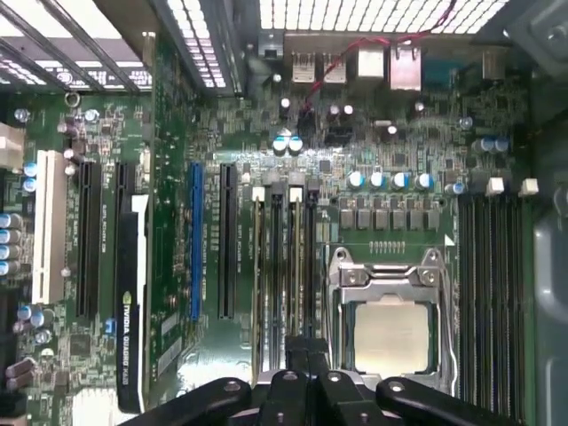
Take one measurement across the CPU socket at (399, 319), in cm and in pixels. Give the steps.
True size: about 7.3 cm
Edge pixels: (326, 319), (450, 320)
Size in pixels = sqrt((450 - 326)^2 + (320 - 319)^2) = 124 px
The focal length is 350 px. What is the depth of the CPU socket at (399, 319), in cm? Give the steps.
Distance from the camera = focal length * true size / size in pixels = 350 * 7.3 / 124 = 20.6 cm
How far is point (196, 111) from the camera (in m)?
0.214
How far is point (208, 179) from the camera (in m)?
0.212
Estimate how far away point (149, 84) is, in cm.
20.1
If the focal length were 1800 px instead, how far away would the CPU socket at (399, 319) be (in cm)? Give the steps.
Distance from the camera = focal length * true size / size in pixels = 1800 * 7.3 / 124 = 106.0 cm
